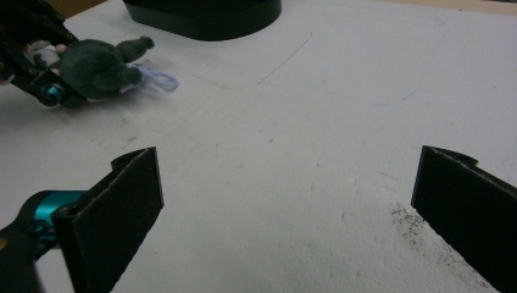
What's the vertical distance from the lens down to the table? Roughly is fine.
Approx. 15 cm.

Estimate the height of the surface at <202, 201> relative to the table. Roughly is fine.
Approx. 0 cm.

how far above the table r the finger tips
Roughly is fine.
Approx. 6 cm.

